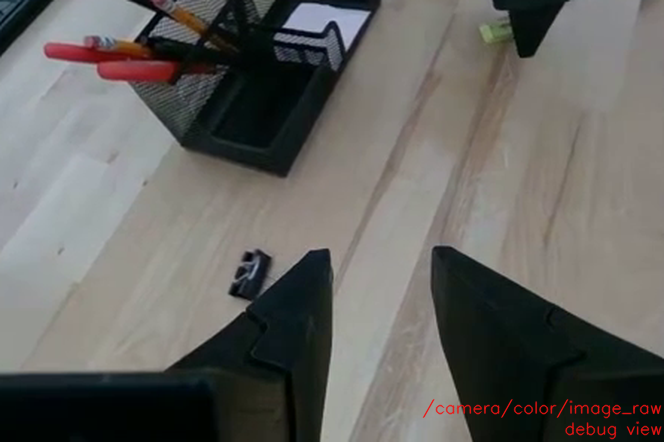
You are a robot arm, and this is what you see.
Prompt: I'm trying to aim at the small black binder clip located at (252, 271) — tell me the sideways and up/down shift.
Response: 7 centimeters to the left; 11 centimeters down

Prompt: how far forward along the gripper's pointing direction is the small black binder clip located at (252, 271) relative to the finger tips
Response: about 19 centimeters

